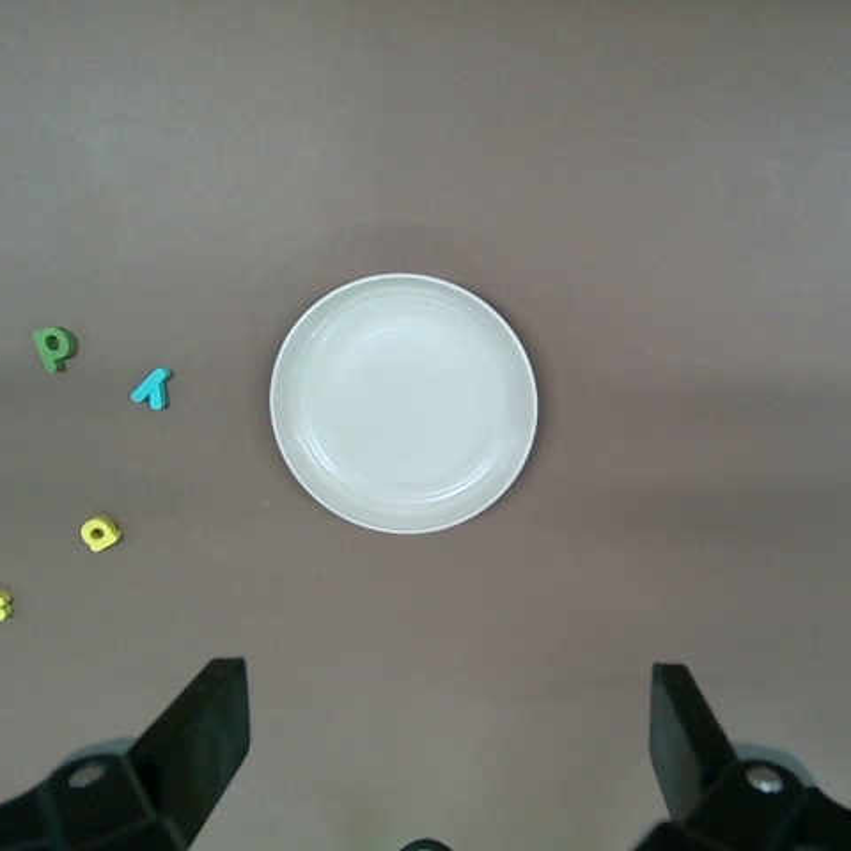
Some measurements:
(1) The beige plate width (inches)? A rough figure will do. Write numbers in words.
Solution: eight inches
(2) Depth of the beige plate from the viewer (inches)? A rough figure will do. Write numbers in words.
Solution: twenty-one inches
